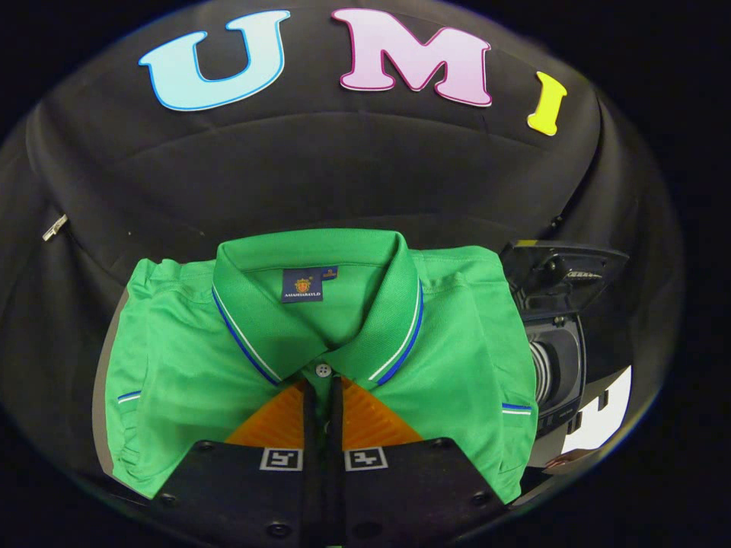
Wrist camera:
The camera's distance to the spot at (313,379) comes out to 128mm.
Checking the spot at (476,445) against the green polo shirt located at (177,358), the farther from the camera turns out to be the green polo shirt located at (177,358).
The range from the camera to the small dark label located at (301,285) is 163mm.
